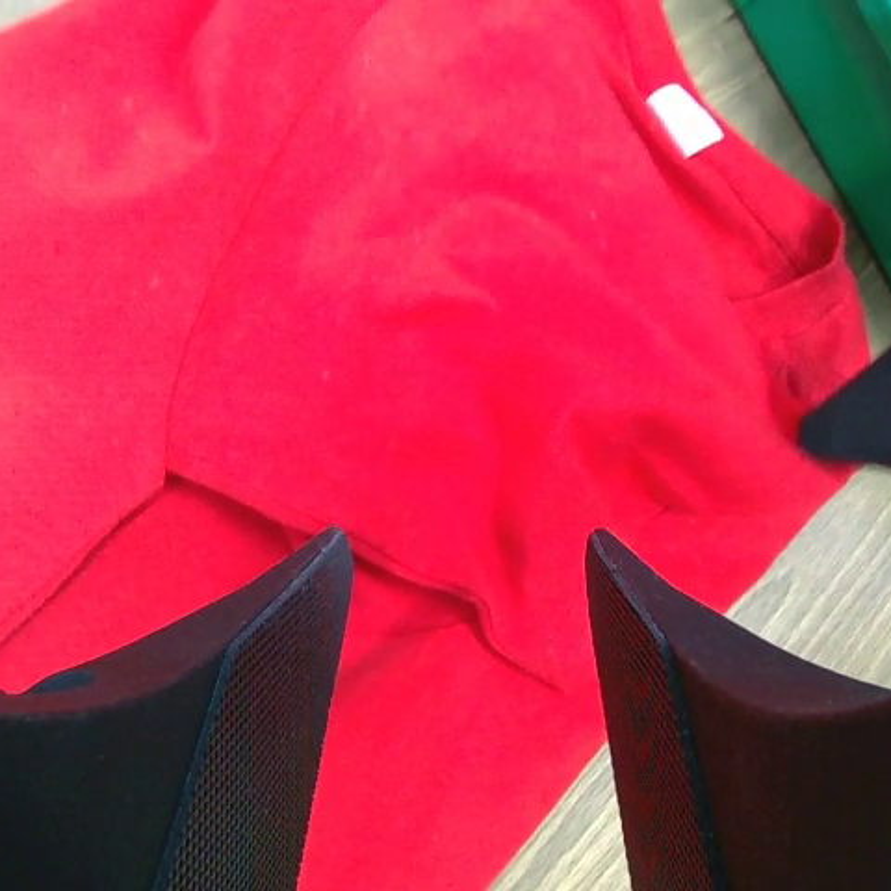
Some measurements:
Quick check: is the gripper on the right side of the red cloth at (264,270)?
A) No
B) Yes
B) Yes
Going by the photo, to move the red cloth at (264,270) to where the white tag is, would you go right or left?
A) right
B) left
A) right
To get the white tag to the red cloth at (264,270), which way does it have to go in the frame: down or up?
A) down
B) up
A) down
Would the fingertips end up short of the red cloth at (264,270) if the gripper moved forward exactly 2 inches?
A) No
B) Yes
B) Yes
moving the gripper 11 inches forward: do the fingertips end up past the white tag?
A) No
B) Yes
B) Yes
